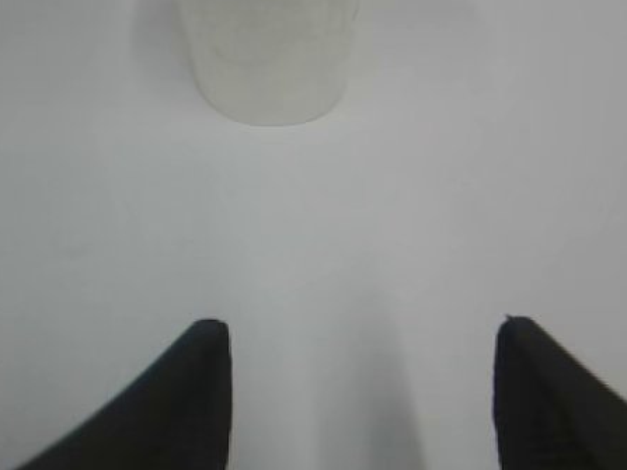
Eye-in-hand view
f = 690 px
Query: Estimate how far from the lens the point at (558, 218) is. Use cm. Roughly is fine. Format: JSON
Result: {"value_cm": 21}
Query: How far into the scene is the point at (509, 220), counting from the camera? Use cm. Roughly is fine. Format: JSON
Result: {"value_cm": 21}
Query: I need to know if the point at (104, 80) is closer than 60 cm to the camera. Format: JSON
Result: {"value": true}
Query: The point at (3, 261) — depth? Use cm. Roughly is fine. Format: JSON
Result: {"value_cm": 20}
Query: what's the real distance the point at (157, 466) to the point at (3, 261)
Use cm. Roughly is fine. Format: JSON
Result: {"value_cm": 13}
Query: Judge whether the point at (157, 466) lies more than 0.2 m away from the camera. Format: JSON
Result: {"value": false}
